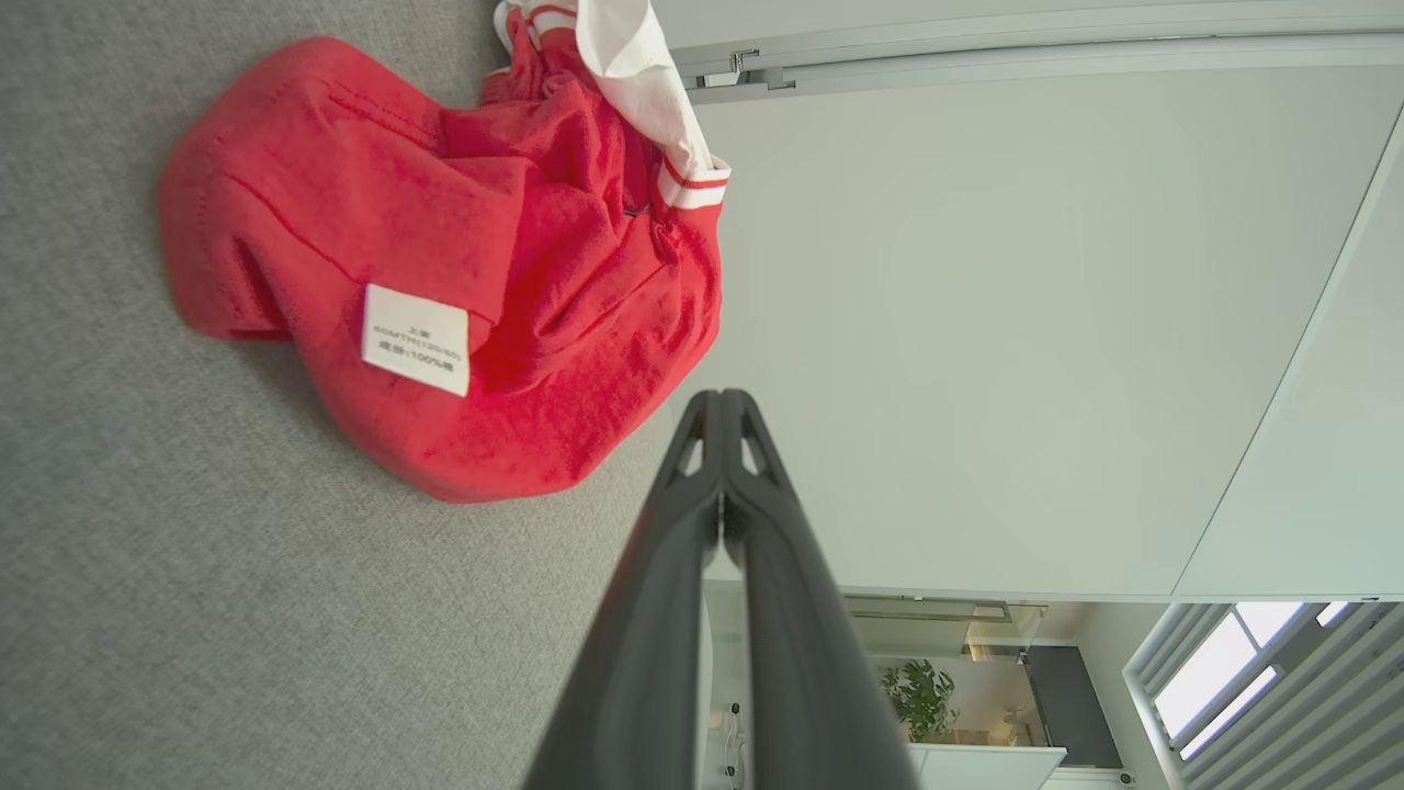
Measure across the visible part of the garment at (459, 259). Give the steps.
True size ≈ 18.2 cm
Opposite edges: (180, 315), (721, 208)
Size in the image = √((721 - 180)² + (315 - 208)²) = 551 px
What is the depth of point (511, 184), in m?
0.16
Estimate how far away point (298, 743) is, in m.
0.14
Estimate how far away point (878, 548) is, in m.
1.01
